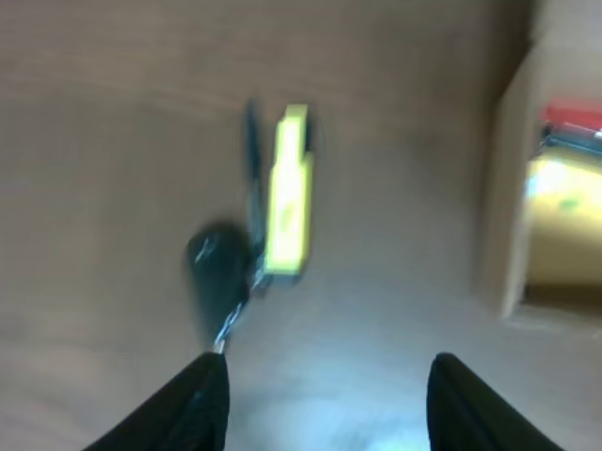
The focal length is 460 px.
Estimate how far the yellow highlighter at pixel 290,172 sits to the left or right of the gripper tips. Measure in inches. No need to be exact. Reply in plain English.
Answer: That's 1 inch left.
How far past the fingertips, in the pointing direction, is the yellow highlighter at pixel 290,172? Measure in inches. No need to be exact. Reply in plain English.
Answer: 9 inches along the approach axis.
